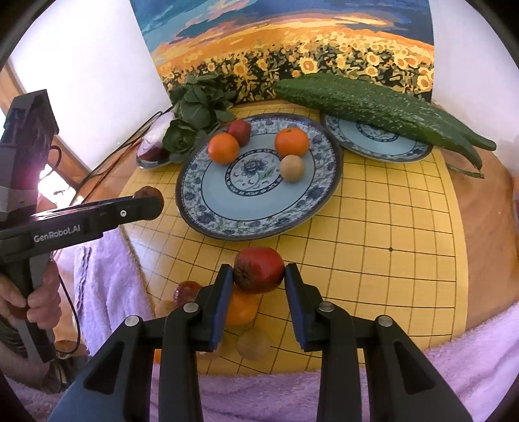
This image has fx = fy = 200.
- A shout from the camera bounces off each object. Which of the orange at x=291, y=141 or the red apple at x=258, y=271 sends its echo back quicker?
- The red apple
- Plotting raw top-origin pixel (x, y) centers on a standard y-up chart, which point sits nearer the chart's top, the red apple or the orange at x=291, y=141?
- The red apple
